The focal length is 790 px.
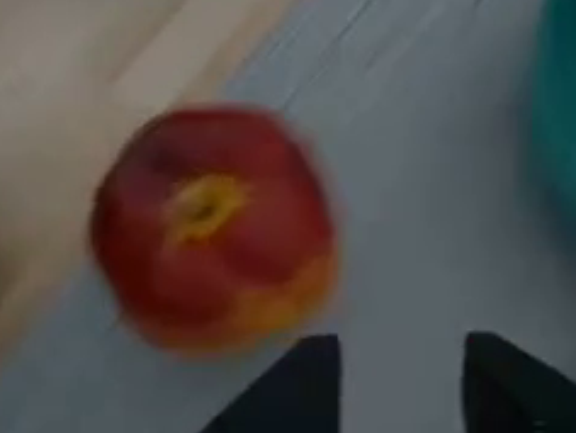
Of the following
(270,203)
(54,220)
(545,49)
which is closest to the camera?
(270,203)

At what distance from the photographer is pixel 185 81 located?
0.316 m

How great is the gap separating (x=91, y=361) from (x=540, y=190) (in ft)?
0.599

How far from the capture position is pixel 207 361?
28.2cm

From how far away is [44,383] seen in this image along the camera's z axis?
276 mm

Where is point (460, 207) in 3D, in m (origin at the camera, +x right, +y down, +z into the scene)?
(0.068, -0.003, 0.305)

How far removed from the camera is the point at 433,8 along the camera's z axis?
333mm

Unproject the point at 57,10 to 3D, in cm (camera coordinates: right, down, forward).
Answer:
(-9.1, -8.2, 32.2)

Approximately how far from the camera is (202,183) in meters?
0.218

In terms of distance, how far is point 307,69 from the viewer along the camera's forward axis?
32.0 cm

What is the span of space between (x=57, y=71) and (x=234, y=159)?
0.412ft

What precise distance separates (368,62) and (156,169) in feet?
0.437

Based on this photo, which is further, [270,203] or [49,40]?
[49,40]

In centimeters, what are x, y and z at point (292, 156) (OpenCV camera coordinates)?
(0.2, -1.7, 22.8)

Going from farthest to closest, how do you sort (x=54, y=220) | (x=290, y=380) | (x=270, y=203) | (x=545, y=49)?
(x=54, y=220) → (x=545, y=49) → (x=270, y=203) → (x=290, y=380)

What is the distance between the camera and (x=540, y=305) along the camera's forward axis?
29.4cm

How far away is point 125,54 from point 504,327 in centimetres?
18.2

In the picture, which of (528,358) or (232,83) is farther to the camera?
(232,83)

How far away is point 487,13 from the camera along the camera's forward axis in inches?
13.12

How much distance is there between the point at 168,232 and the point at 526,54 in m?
0.188

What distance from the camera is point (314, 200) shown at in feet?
0.750

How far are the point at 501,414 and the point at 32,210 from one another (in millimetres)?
241

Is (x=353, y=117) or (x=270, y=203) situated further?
(x=353, y=117)
